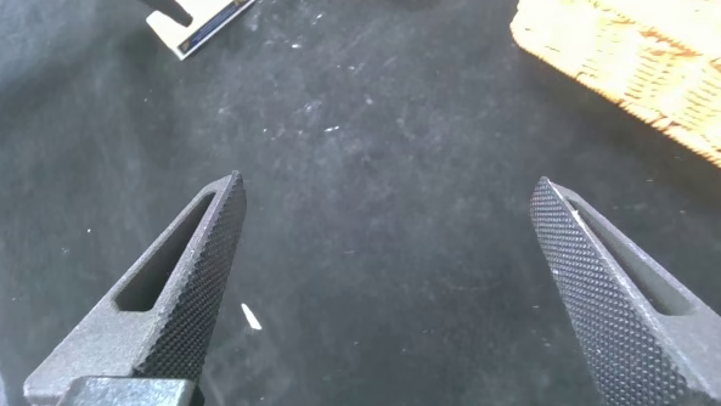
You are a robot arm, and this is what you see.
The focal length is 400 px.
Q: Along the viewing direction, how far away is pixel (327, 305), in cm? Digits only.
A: 25.0
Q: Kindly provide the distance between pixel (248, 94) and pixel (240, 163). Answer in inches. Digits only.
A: 2.7
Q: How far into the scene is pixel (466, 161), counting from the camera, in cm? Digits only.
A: 26.4
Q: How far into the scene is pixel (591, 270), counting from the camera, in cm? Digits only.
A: 9.4
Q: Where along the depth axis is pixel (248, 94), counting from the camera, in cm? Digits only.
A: 34.1
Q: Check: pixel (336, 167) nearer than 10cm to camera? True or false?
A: false
